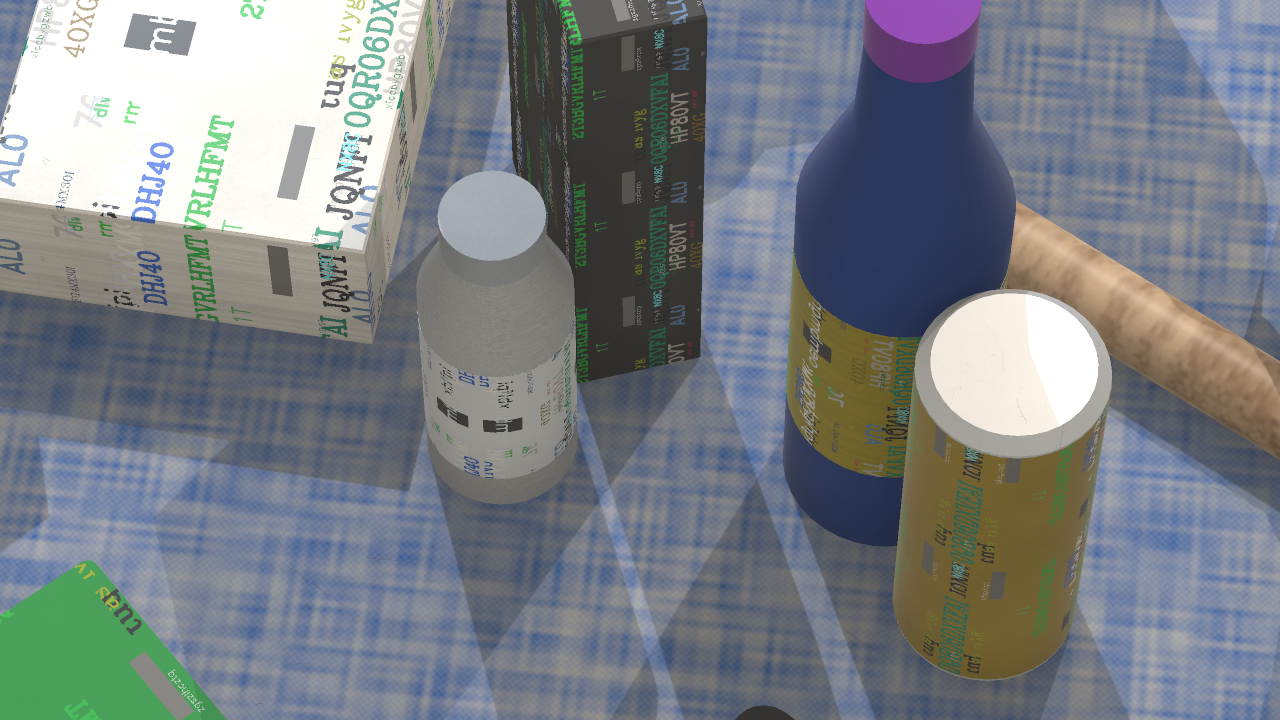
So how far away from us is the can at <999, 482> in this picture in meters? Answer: 1.26 m
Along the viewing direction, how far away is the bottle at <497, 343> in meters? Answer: 1.32 m
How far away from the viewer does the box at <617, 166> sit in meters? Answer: 1.32 m
